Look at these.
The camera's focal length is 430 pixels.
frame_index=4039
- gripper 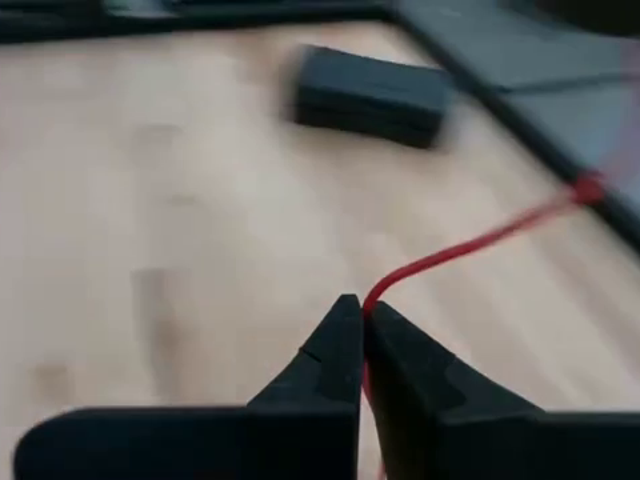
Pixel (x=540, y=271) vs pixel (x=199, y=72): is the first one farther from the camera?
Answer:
No
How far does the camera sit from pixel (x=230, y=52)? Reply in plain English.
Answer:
47.2 cm or so.
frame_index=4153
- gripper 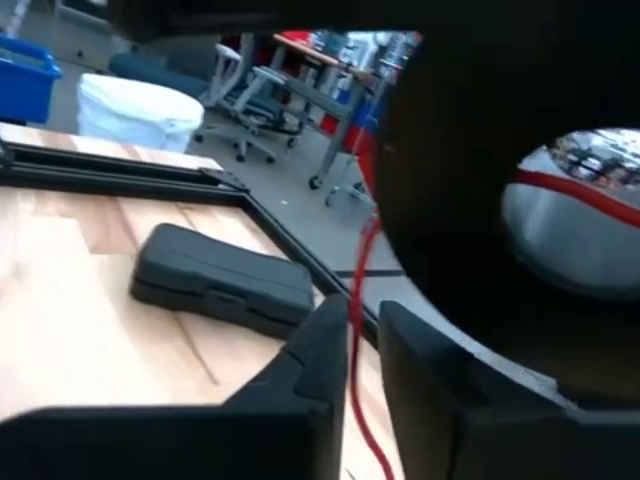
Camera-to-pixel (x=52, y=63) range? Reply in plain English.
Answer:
Pixel (x=52, y=63) sits about 163.2 cm away.
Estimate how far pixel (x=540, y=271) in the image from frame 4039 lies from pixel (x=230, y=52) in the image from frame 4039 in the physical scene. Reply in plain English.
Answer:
Roughly 38.0 cm in a straight line.
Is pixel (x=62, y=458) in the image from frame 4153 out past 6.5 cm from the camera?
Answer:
No
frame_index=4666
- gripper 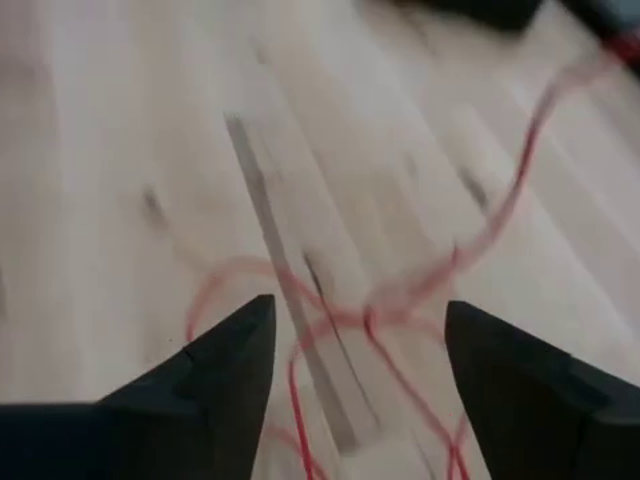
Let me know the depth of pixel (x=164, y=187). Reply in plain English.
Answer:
It's roughly 22.8 cm from the lens.
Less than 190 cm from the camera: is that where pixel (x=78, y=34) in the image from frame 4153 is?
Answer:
No
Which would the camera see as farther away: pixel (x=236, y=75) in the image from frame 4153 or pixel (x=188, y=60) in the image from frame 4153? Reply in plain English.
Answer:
Pixel (x=236, y=75) in the image from frame 4153 is farther.
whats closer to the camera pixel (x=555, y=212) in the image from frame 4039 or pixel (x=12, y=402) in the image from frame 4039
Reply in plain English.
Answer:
That would be pixel (x=12, y=402) in the image from frame 4039.
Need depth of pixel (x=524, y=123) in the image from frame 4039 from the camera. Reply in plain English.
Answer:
41.4 cm, roughly.
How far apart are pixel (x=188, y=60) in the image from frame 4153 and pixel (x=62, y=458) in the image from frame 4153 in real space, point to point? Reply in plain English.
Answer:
Somewhere around 282.8 cm.
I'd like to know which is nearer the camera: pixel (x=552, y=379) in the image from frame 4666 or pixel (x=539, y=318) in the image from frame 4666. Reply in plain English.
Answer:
Closer: pixel (x=552, y=379) in the image from frame 4666
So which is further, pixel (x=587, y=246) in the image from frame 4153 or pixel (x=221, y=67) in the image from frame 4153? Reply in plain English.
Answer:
Pixel (x=221, y=67) in the image from frame 4153 is further away.
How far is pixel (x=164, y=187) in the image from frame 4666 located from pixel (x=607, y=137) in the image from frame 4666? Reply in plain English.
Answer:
roughly 31.7 cm
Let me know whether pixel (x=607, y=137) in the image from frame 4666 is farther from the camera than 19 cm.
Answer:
Yes
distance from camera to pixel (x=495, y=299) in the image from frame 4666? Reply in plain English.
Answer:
Roughly 22.7 cm.
